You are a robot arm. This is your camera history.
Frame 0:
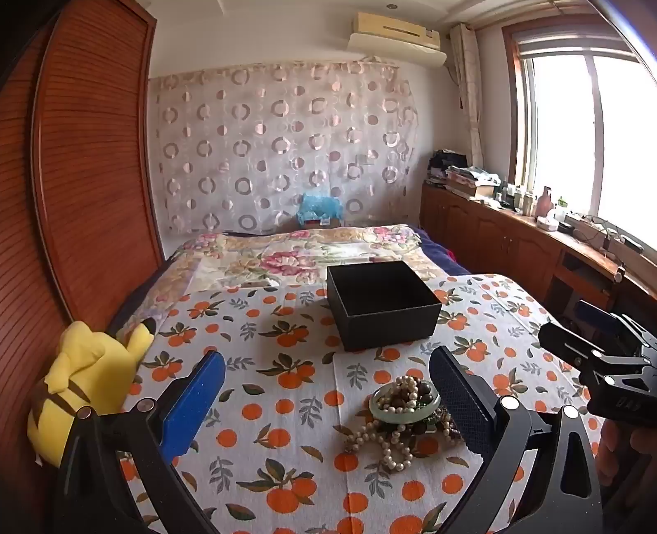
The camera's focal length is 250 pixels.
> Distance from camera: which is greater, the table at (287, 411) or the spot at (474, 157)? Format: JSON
{"estimate": "spot at (474, 157)"}
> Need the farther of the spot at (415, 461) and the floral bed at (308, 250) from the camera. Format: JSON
{"estimate": "floral bed at (308, 250)"}
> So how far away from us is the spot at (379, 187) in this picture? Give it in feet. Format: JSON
{"estimate_ft": 7.1}
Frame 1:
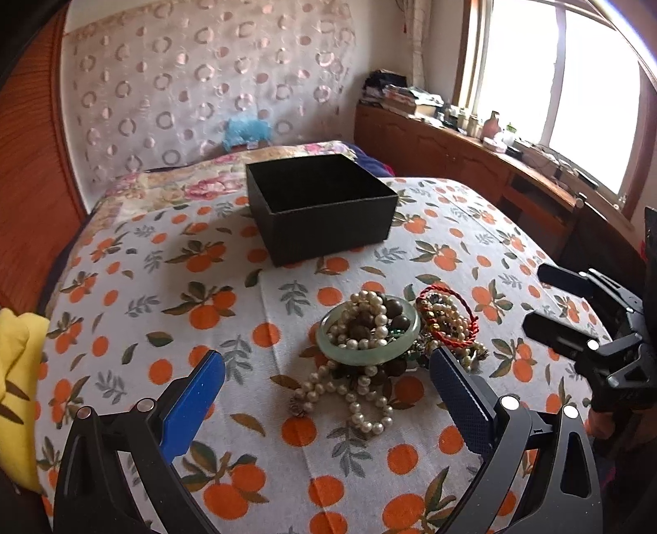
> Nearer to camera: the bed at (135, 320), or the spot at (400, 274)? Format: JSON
{"estimate": "bed at (135, 320)"}
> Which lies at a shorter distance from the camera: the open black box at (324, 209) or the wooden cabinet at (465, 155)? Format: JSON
{"estimate": "open black box"}
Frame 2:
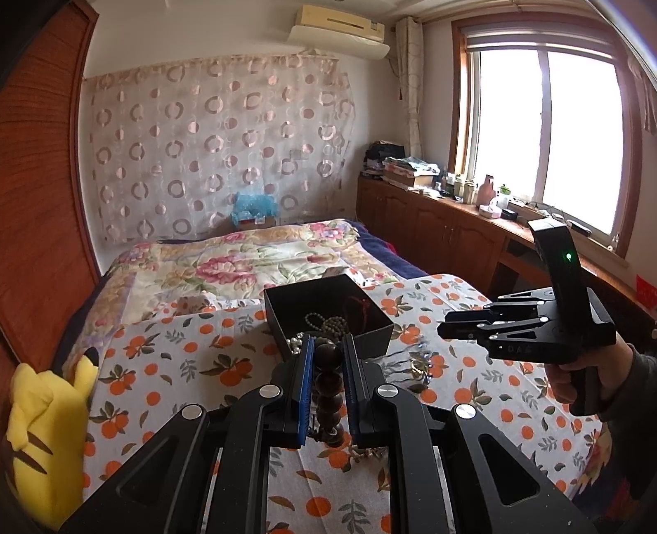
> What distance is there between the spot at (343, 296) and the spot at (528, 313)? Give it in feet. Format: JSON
{"estimate_ft": 0.8}
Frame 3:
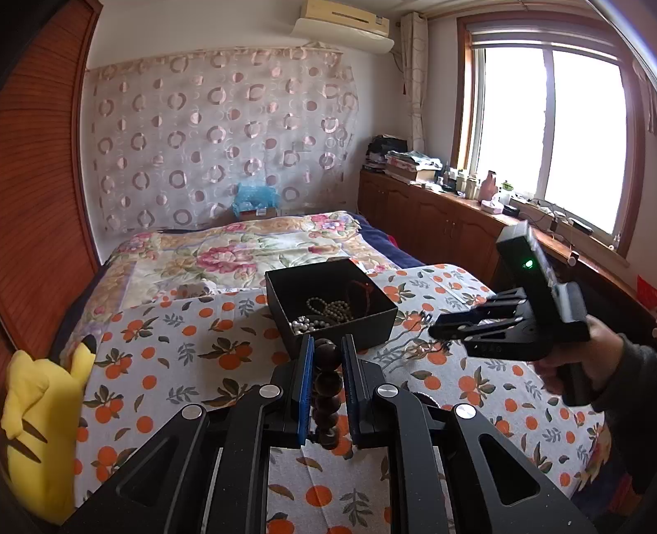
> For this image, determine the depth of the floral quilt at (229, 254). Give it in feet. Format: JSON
{"estimate_ft": 3.6}
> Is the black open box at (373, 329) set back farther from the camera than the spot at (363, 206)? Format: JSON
{"estimate": false}
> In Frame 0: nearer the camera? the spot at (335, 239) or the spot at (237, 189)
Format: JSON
{"estimate": "spot at (335, 239)"}
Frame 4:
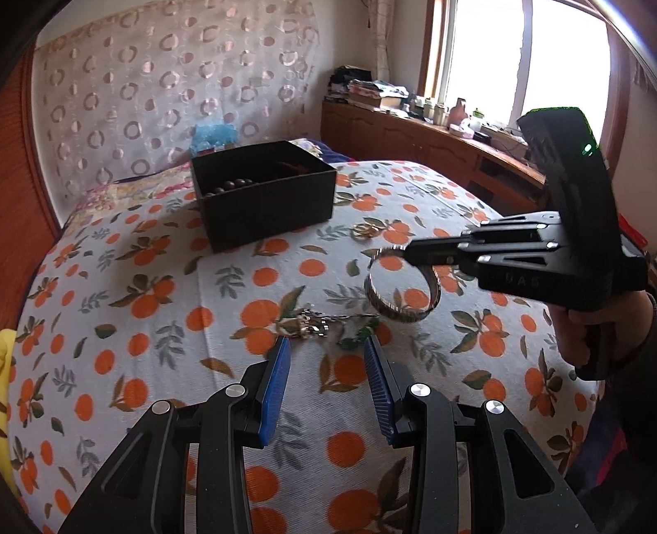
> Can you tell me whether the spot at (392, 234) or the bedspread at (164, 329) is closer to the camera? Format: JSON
{"estimate": "bedspread at (164, 329)"}
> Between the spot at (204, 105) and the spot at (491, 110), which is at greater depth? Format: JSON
{"estimate": "spot at (204, 105)"}
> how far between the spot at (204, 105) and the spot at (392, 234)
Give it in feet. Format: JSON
{"estimate_ft": 6.6}
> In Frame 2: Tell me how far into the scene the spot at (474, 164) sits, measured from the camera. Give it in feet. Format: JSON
{"estimate_ft": 5.7}
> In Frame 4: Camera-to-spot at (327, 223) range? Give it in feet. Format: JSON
{"estimate_ft": 0.9}
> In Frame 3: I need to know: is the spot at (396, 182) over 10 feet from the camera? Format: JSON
{"estimate": false}
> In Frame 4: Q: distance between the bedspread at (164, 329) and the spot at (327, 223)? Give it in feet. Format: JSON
{"estimate_ft": 0.6}
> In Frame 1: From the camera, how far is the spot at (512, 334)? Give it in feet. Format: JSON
{"estimate_ft": 0.6}
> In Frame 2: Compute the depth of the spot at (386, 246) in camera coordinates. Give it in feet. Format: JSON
{"estimate_ft": 4.6}
